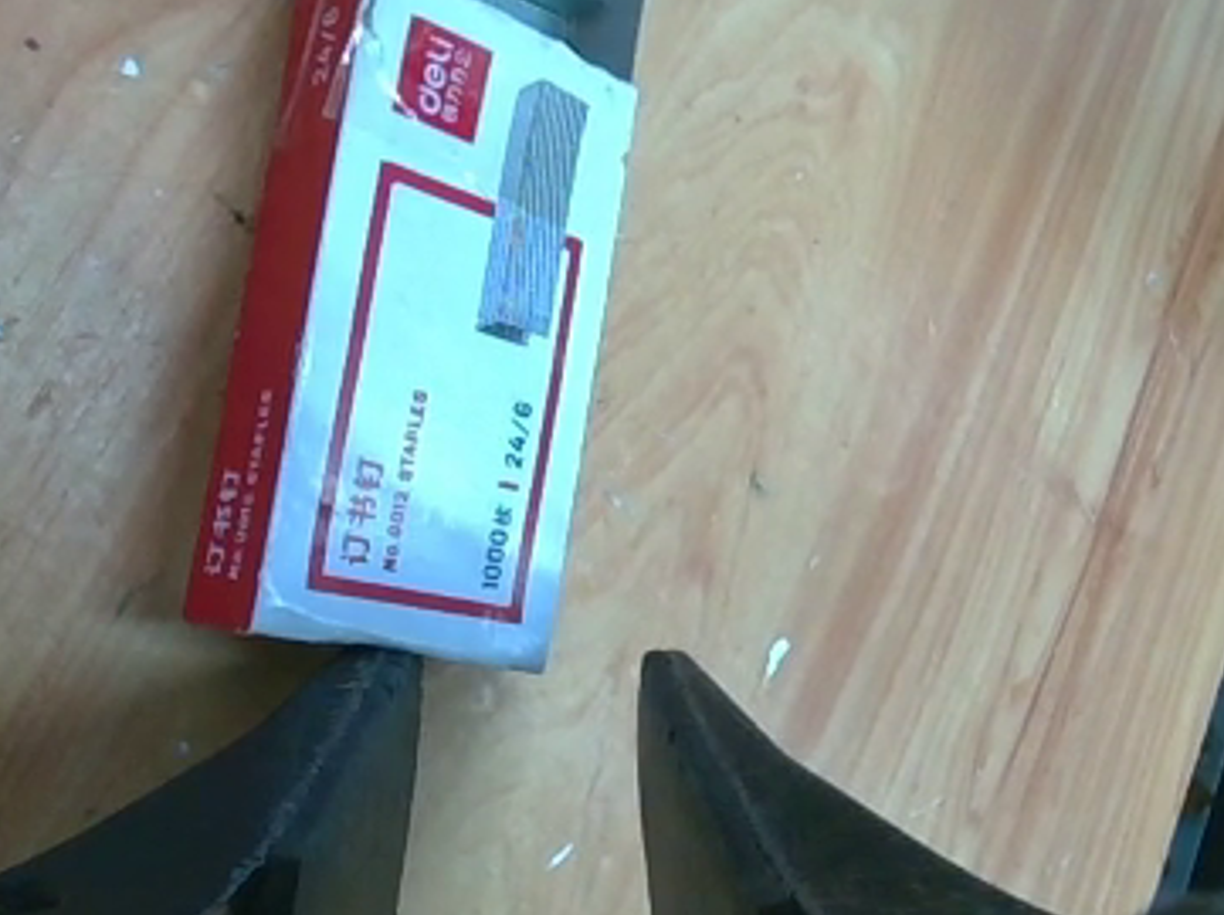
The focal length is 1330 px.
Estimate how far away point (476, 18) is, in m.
0.135
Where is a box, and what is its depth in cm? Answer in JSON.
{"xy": [398, 462], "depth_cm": 13.3}
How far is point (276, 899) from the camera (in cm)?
8.2
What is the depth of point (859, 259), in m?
0.203
